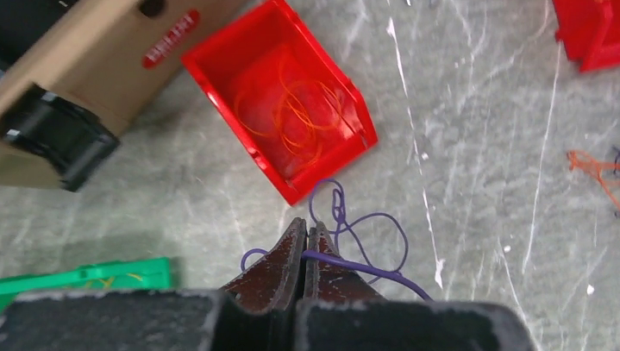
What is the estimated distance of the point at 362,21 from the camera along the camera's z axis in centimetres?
45.8

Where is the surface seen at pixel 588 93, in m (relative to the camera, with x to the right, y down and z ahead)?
(0.345, -0.101, 0.443)

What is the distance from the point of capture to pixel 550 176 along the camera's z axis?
0.428 meters

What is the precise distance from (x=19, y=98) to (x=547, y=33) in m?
0.550

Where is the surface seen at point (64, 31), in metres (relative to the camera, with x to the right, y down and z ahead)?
(-0.173, -0.101, 0.270)

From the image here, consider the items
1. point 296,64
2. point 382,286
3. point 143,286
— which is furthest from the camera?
point 296,64

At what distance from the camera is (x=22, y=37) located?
1.234 ft

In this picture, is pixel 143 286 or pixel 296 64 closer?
pixel 143 286

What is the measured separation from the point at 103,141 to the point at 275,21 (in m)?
0.216

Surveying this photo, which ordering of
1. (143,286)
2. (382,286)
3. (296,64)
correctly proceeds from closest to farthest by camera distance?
(143,286) → (382,286) → (296,64)

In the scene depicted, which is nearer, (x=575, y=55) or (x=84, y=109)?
(x=84, y=109)

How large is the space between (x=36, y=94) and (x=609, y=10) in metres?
0.532

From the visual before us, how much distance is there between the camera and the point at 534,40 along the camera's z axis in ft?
1.486

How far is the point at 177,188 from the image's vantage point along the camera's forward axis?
1.412 feet

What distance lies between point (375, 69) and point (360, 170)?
0.410ft

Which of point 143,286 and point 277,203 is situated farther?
point 277,203

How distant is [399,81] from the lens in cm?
44.7

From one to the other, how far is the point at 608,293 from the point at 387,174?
0.952ft

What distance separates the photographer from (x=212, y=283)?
41.5 cm

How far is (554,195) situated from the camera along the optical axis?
0.425m

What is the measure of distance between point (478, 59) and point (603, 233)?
25.5 centimetres

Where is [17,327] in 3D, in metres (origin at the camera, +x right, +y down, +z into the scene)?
(-0.025, 0.013, 0.033)

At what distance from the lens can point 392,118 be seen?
44.0 cm
